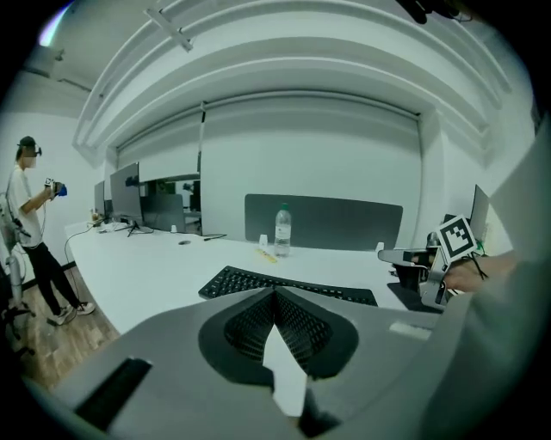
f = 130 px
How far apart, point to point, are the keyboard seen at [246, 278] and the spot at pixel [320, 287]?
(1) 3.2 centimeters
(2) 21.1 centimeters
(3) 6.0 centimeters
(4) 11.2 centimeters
2
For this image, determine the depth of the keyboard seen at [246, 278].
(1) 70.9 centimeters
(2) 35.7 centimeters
2
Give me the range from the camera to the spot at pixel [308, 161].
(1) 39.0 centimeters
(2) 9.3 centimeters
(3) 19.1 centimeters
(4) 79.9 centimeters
4
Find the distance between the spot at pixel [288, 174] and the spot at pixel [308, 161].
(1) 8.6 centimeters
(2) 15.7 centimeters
2
